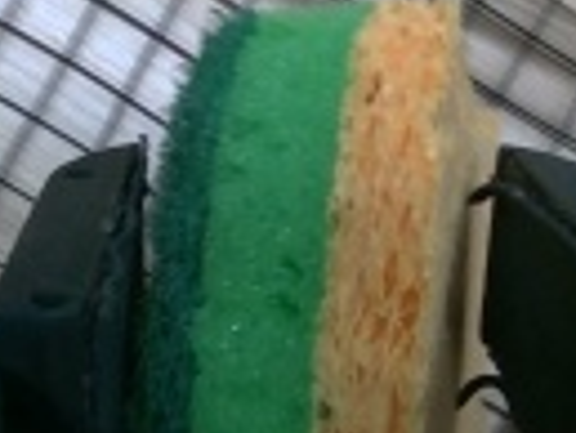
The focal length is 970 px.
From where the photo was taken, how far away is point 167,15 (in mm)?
180

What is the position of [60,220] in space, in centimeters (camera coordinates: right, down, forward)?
(-2.0, 0.0, 8.5)

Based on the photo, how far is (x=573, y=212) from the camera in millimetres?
88

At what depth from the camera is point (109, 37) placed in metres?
0.178

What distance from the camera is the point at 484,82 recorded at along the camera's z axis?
18.5 centimetres

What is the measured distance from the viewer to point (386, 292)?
0.318ft

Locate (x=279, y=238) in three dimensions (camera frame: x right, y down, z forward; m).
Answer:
(-0.001, 0.002, 0.097)

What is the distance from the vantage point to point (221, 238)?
0.319 ft

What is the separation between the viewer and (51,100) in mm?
177

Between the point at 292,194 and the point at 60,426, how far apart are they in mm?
35

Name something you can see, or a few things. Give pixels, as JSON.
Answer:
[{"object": "green-and-yellow sponge", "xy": [341, 140]}]

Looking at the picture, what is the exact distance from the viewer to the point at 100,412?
0.076m
